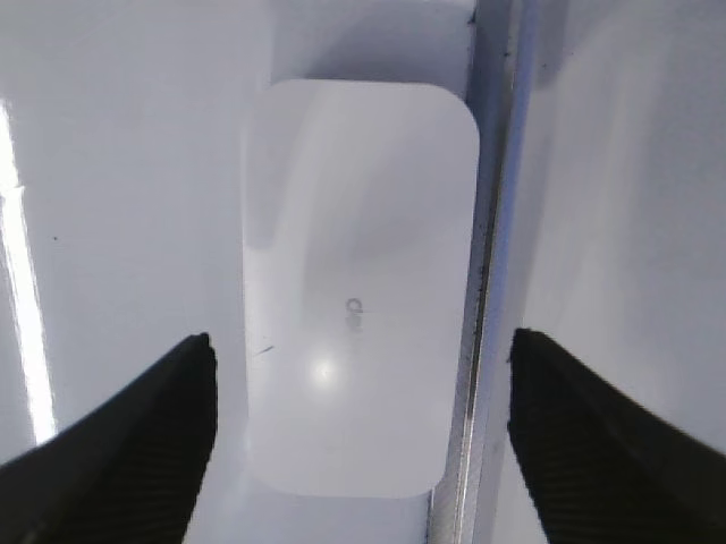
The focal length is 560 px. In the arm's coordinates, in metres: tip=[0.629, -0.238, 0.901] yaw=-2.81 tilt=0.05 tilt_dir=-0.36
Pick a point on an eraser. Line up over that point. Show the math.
Eraser: at (357, 227)
Where the gripper would land: (363, 288)
Gap right in the picture: about -0.001 m
Gap up in the picture: about 0.018 m
Picture right, in the arm's axes = (cos(yaw), sin(yaw)) = (cos(-2.81), sin(-2.81)) = (-0.946, -0.326)
Picture up, in the arm's axes = (-sin(yaw), cos(yaw)) = (0.326, -0.946)
Move = gap right * picture right + gap up * picture up = -0.001 * (-0.946, -0.326) + 0.018 * (0.326, -0.946) = (0.007, -0.017) m
Target = tip + move = (0.629, -0.238) + (0.007, -0.017) = (0.636, -0.255) m
Length of the move = sqrt(0.007^2 + (-0.017)^2) = 0.018 m
Lined up already (within 0.02 m)? 0.018 < 0.02, so yes
